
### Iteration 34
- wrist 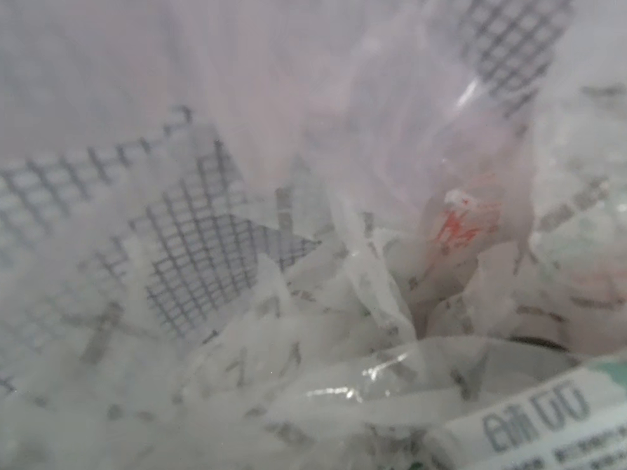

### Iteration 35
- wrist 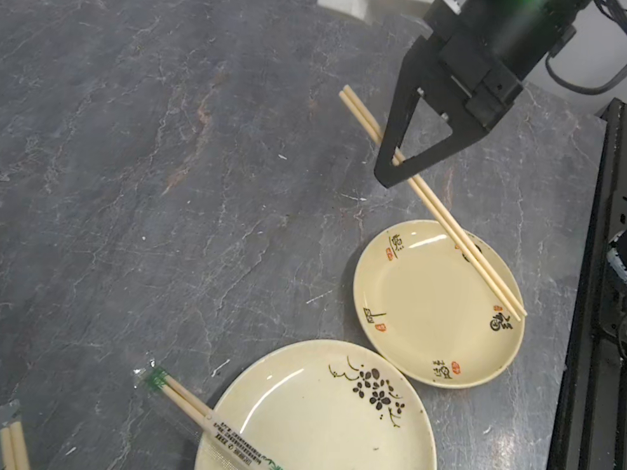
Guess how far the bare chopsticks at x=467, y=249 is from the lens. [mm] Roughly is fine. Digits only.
324

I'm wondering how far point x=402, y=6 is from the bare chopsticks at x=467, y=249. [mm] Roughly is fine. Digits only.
169

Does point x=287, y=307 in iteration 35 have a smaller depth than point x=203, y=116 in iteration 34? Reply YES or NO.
NO.


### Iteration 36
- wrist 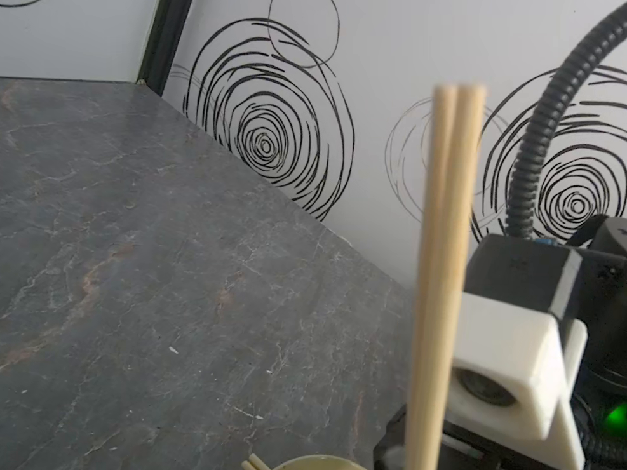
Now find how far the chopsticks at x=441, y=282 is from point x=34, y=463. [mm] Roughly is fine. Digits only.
314

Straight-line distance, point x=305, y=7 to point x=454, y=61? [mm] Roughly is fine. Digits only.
236

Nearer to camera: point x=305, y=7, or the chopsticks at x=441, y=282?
chopsticks at x=441, y=282

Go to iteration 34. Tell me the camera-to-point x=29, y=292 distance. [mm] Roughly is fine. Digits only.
65

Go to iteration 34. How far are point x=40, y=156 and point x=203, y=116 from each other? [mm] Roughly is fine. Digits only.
18

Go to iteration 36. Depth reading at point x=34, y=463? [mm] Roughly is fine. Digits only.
288

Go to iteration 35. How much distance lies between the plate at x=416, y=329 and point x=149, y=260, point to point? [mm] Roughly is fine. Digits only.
216

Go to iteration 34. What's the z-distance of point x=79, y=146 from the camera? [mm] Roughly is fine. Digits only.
58

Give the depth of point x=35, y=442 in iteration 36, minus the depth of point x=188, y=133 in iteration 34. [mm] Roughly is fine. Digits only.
235

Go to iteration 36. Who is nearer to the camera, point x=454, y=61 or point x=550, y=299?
point x=550, y=299

